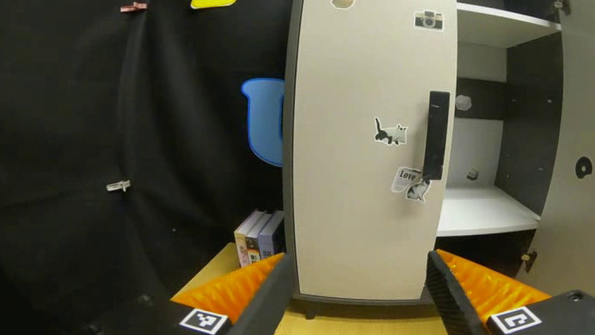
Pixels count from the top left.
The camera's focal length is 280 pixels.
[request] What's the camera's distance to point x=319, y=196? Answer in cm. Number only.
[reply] 47.2
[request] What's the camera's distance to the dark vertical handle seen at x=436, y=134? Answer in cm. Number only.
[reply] 35.4
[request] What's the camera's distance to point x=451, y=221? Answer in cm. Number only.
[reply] 48.9
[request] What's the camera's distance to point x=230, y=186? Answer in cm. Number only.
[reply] 96.2
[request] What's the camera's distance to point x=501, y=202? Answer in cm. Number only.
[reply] 53.8
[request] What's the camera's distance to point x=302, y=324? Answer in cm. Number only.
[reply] 65.3
